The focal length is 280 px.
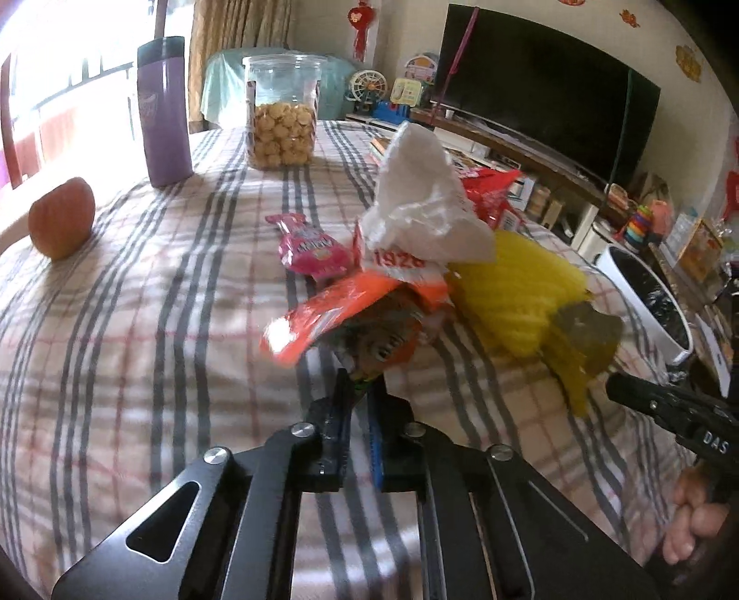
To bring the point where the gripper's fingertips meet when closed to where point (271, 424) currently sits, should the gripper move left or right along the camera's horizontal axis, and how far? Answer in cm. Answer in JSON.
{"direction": "left", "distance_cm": 3.9}

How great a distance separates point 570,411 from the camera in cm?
13.6

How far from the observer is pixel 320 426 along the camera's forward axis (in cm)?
7.9

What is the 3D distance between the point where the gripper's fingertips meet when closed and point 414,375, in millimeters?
35

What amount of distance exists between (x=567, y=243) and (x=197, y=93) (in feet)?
8.558

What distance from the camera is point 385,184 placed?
13.4 centimetres

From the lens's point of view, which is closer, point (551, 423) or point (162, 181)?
point (551, 423)

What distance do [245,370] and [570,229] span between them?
5.339 feet

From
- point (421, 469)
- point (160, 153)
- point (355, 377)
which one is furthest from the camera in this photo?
point (160, 153)

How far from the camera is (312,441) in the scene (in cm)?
7.2

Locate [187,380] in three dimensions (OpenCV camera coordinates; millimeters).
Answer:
(-84, 38, 121)

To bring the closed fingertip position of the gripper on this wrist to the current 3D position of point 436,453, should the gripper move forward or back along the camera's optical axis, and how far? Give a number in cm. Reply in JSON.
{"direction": "back", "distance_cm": 6.4}

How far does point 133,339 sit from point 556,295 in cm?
23.9

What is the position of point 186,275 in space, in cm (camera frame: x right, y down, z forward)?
(-11.3, -1.9, 16.6)

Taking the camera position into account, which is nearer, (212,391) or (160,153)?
(212,391)

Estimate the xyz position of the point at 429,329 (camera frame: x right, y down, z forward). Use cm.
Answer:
(3.9, 1.3, 14.8)

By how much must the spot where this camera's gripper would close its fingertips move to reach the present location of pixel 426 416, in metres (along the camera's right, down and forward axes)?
(0.036, 0.022, 0.003)

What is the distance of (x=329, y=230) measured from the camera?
230 mm

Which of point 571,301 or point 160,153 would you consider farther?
point 160,153

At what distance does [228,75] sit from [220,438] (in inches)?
84.42

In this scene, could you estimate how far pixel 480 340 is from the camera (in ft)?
0.539

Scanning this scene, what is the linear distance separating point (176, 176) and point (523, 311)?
1.242ft

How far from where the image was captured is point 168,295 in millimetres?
149

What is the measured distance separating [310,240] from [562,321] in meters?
0.162

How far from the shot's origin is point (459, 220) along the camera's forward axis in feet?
0.390

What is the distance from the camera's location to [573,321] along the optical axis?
126 millimetres

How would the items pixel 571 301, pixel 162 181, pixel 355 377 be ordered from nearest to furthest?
pixel 355 377 < pixel 571 301 < pixel 162 181
